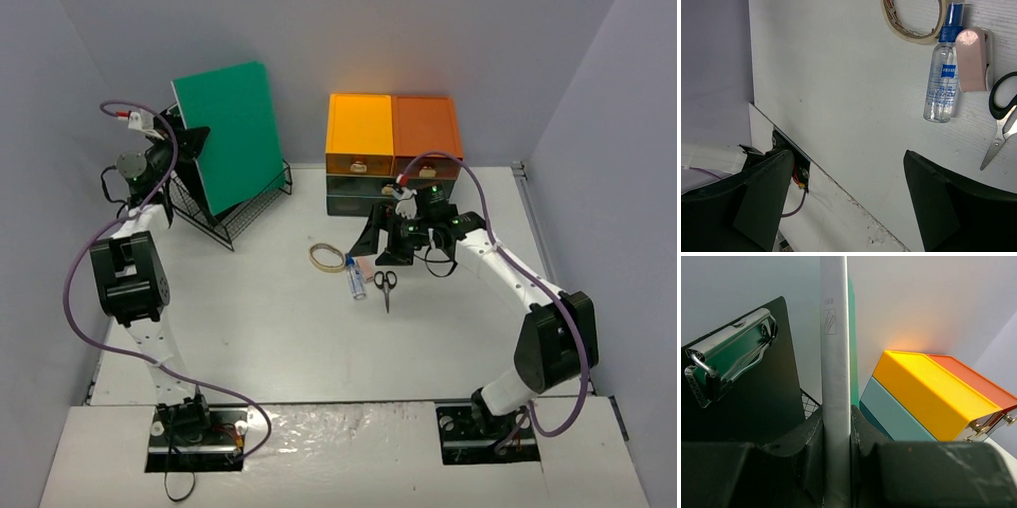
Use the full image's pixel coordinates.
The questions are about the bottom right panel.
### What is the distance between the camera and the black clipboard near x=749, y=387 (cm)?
16.7 centimeters

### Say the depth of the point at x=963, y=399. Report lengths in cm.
39.9 centimeters

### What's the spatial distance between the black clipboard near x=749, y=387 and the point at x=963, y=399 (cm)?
38.6 centimeters

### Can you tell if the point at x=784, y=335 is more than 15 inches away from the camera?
no

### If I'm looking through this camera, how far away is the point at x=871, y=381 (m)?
0.495 meters

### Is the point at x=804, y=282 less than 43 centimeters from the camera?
yes

